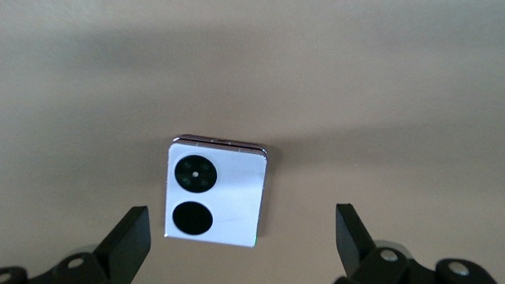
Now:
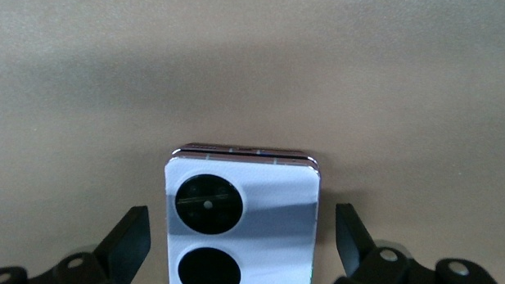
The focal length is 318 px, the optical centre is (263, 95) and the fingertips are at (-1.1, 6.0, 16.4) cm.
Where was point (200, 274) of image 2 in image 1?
[187, 218]
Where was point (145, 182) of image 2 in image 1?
[153, 158]
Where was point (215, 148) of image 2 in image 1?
[202, 138]
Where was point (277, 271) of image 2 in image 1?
[236, 219]
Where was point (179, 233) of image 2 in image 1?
[175, 191]
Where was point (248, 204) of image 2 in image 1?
[220, 175]
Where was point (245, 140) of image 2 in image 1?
[222, 134]
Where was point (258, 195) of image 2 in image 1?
[227, 170]
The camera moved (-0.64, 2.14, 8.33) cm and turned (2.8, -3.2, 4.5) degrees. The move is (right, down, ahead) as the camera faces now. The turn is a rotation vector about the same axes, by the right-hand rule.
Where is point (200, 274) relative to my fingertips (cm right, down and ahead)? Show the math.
Match in image 1: (187, 218)
Lens distortion: small
Without the rotation = (187, 218) rotated by (-2.8, 3.2, -4.5) degrees = (215, 240)
Disparity in y = 240 - 274 = -34 px
Pixels from centre = 240 - 95 = 145 px
Depth = (focal length * move down - pixels from centre * move ahead) / disparity = (318 * 2.14 - 145 * 8.33) / (-34) = (680.52 - 1207.85) / (-34) = -527.33 / (-34) = 15.5 cm
Right of the camera = (x - centre x) * depth / focal length = (200 - 263) * 15.5 / 318 = -3.1 cm
Down from the camera = (y - centre y) * depth / focal length = (274 - 95) * 15.5 / 318 = 8.7 cm
Offset = (right, down, depth) - fingertips = (-3.1, 8.7, 15.5) - (-1.1, 6.0, 16.4) = (-2.0, 2.7, -0.9) cm
Between the fingers? no
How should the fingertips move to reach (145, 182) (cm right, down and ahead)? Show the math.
Match in image 1: (153, 158)
Lens distortion: small
Without the rotation = (153, 158) rotated by (-2.8, 3.2, -4.5) degrees = (177, 181)
Disparity in x = 177 - 145 = 32 px
Pixels from centre = 177 - 263 = -86 px
Depth = (focal length * move right - pixels from centre * move ahead) / disparity = (318 * (-0.64) - (-86) * 8.33) / 32 = (-203.52 - (-716.38)) / 32 = 512.86 / 32 = 16.0 cm
Right of the camera = (x - centre x) * depth / focal length = (145 - 263) * 16.0 / 318 = -5.9 cm
Down from the camera = (y - centre y) * depth / focal length = (182 - 95) * 16.0 / 318 = 4.4 cm
Offset = (right, down, depth) - fingertips = (-5.9, 4.4, 16.0) - (-1.1, 6.0, 16.4) = (-4.8, -1.6, -0.4) cm
Between the fingers? maybe
